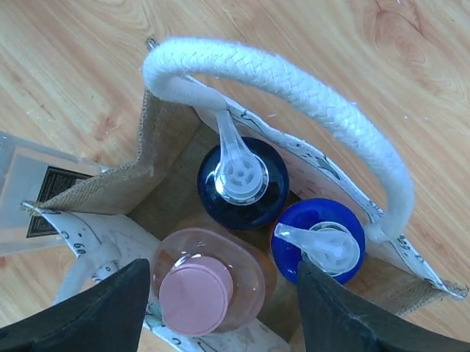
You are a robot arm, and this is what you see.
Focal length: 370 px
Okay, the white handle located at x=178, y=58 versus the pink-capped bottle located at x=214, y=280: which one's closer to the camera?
The white handle.
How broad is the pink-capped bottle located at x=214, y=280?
2.4 in.
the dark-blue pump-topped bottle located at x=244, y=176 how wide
2.1 in.
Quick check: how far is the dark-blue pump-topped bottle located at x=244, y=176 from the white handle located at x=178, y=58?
2.8 in.
